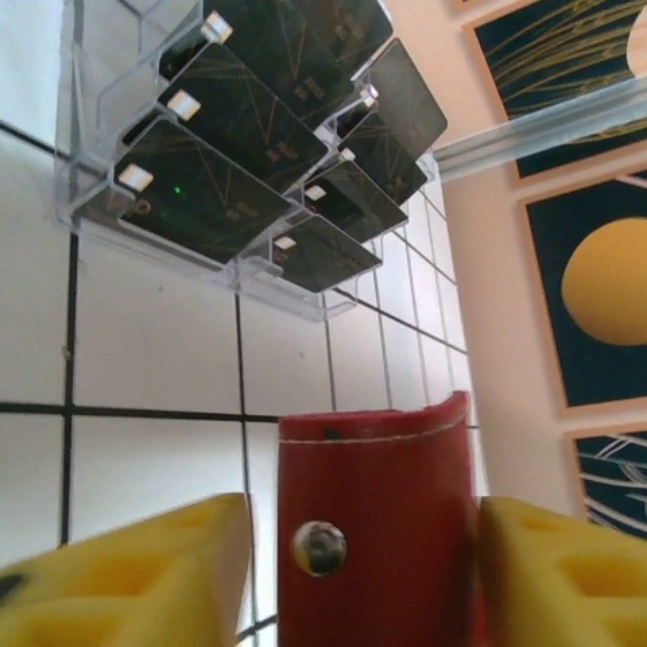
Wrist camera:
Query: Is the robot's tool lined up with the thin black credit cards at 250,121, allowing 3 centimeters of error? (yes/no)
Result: No
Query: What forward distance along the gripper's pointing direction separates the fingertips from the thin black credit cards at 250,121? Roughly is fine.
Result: Around 0.17 meters
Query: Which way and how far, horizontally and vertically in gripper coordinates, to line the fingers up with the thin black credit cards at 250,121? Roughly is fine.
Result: Left by 0.05 meters, then up by 0.05 meters
